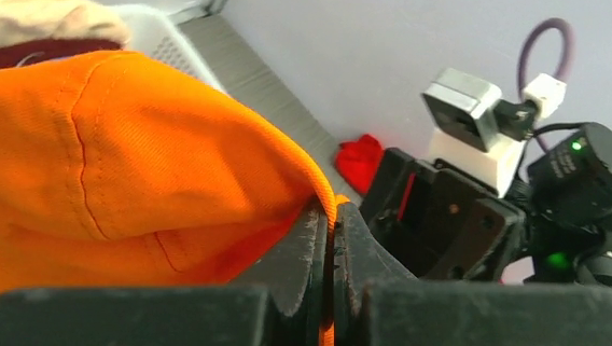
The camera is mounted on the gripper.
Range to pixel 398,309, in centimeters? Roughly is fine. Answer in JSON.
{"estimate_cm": 3}
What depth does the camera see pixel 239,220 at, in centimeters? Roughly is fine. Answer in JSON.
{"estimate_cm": 14}
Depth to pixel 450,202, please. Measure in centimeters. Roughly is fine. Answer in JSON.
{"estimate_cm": 28}
